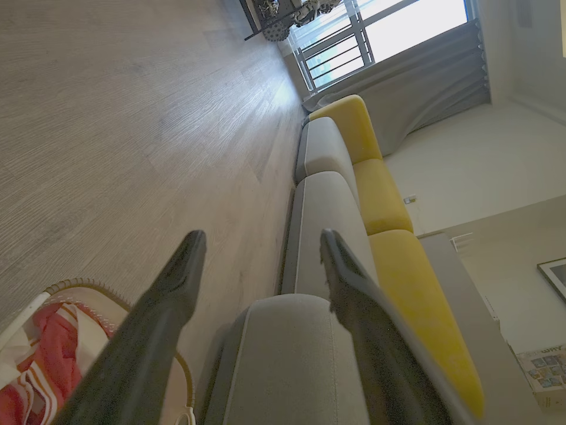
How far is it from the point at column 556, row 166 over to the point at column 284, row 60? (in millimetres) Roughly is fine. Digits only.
2970
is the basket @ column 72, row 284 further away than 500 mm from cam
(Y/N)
N
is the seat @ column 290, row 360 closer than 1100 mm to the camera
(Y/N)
Y
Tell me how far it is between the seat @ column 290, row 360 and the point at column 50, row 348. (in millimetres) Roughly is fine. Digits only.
431
